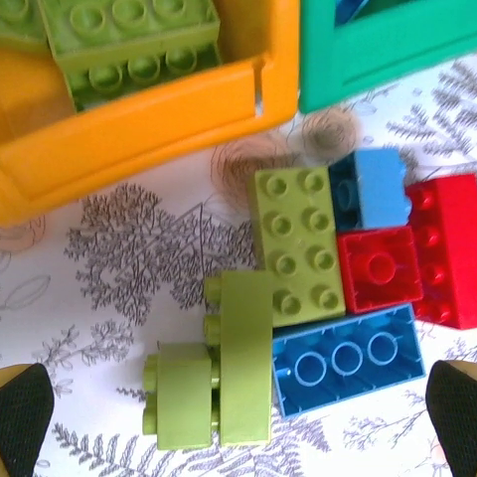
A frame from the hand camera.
Is the gripper's left side, from the camera's view, the side facing the larger lime lego near (x=91, y=34)?
Answer: Yes.
If the larger lime lego near (x=91, y=34) had to be moved to sit on the centre marker, should it go left or right?
Answer: Right.
